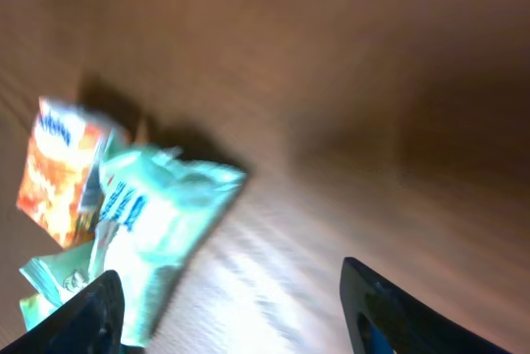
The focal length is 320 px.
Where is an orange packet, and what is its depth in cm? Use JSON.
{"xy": [59, 200], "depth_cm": 17.3}
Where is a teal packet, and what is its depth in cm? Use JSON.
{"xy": [170, 196], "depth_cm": 14.1}
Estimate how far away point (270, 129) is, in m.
0.149
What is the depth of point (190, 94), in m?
0.167
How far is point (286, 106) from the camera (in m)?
0.145
